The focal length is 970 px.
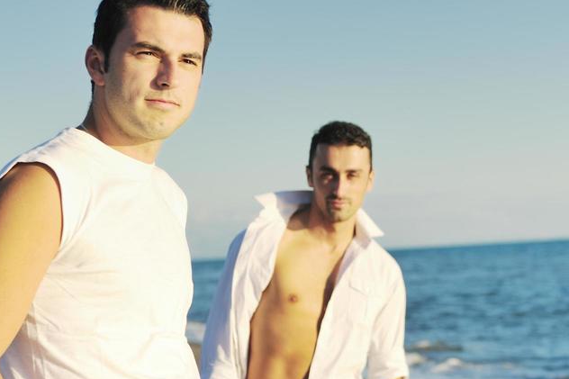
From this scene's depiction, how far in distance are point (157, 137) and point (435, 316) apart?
83.8 feet

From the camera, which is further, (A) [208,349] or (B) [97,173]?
(A) [208,349]

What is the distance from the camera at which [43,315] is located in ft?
5.71

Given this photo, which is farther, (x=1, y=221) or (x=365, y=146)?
(x=365, y=146)

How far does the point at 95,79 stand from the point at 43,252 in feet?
1.42

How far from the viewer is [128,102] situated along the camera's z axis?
1.93 m

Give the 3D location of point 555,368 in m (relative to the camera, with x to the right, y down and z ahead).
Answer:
(4.33, 2.89, 15.09)

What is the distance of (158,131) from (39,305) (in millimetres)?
423

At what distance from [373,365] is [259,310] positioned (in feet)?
1.65

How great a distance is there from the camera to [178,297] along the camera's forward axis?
1.91 meters

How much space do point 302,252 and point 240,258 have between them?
0.25 metres

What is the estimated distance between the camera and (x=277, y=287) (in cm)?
383

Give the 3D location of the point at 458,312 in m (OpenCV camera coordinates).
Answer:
(5.03, 3.58, 27.59)

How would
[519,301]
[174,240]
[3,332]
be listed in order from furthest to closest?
[519,301] → [174,240] → [3,332]

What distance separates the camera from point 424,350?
18735 mm

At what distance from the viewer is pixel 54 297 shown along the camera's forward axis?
175 cm

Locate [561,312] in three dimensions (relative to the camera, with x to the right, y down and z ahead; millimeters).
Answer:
(7404, 3322, 25192)

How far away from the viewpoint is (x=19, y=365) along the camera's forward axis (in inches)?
69.4

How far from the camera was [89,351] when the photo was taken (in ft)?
5.76

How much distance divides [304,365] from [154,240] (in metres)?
1.94

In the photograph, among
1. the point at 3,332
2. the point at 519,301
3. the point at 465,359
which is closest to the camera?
the point at 3,332

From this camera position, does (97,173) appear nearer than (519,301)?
Yes

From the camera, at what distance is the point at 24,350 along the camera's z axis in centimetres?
176
